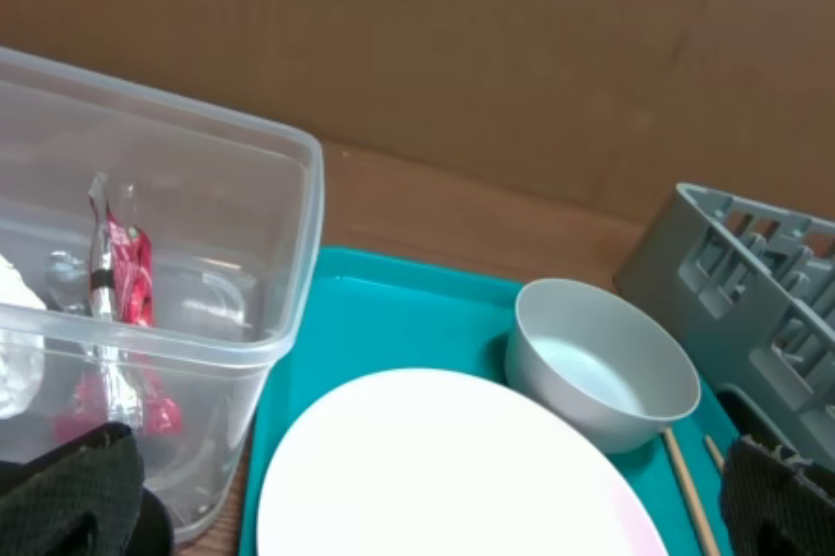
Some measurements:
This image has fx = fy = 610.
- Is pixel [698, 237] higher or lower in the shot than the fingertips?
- Pixel [698, 237] is higher in the shot.
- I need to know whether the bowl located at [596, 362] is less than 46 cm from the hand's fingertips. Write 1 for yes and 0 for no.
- 1
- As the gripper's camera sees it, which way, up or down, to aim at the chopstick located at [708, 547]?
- Camera frame says down.
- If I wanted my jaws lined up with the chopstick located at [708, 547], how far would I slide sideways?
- Probably 14.3 cm to the right.
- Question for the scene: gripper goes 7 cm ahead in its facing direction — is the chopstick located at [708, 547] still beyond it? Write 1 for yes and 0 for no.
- 1
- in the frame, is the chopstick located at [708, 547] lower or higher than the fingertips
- The chopstick located at [708, 547] is lower in the frame.
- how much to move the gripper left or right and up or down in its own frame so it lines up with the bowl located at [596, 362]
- Shift 11.0 cm to the right and 18.2 cm down.
